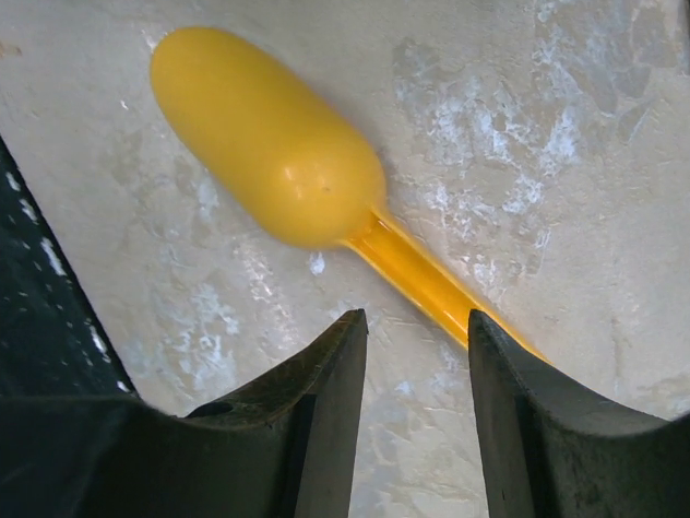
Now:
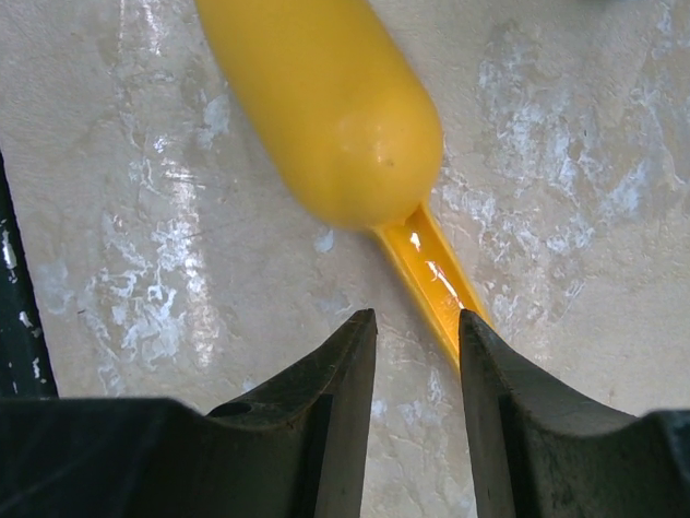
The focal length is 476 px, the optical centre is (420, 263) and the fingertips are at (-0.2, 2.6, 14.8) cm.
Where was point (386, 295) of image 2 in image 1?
[381, 292]
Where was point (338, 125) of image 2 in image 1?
[281, 173]
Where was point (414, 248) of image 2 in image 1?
[387, 248]
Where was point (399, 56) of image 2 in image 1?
[321, 100]
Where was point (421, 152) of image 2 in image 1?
[355, 171]
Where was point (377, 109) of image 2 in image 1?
[305, 153]
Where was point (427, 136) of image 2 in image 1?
[355, 156]
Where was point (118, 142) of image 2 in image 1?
[146, 238]
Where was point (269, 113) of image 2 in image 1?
[233, 182]
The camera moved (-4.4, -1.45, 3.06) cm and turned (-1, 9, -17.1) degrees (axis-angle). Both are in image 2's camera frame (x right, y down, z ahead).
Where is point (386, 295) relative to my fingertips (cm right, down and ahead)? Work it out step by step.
In image 1: (381, 292)
Lens distortion: small
Without the rotation = (381, 292) rotated by (1, -9, 17.1) degrees = (299, 260)
Shift in x = 299 − 386 = -87 px
Pixels from centre = 299 − 420 = -121 px
Depth = (focal length × move right − pixels from centre × move ahead) ÷ shift = (476 × (-4.4) − (-121) × 3.06) ÷ (-87) = (-2094.4 − (-370.26)) ÷ (-87) = -1724.14 ÷ (-87) = 19.8 cm
Right of the camera = (x − centre x) × depth ÷ focal length = (386 − 420) × 19.8 ÷ 476 = -1.4 cm
Down from the camera = (y − centre y) × depth ÷ focal length = (295 − 263) × 19.8 ÷ 476 = 1.3 cm
Offset = (right, down, depth) − fingertips = (-1.4, 1.3, 19.8) − (-0.2, 2.6, 14.8) = (-1.2, -1.3, 5.0) cm
Would the fingertips close on that exact spot? no
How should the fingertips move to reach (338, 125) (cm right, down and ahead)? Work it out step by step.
In image 1: (281, 173)
Lens distortion: small
Without the rotation = (281, 173) rotated by (1, -9, 17.1) degrees = (232, 108)
Shift in x = 232 − 338 = -106 px
Pixels from centre = 232 − 420 = -188 px
Depth = (focal length × move right − pixels from centre × move ahead) ÷ shift = (476 × (-4.4) − (-188) × 3.06) ÷ (-106) = (-2094.4 − (-575.28)) ÷ (-106) = -1519.12 ÷ (-106) = 14.3 cm
Right of the camera = (x − centre x) × depth ÷ focal length = (338 − 420) × 14.3 ÷ 476 = -2.5 cm
Down from the camera = (y − centre y) × depth ÷ focal length = (125 − 263) × 14.3 ÷ 476 = -4.1 cm
Offset = (right, down, depth) − fingertips = (-2.5, -4.1, 14.3) − (-0.2, 2.6, 14.8) = (-2.3, -6.7, -0.5) cm
Would the fingertips close on that exact spot? no
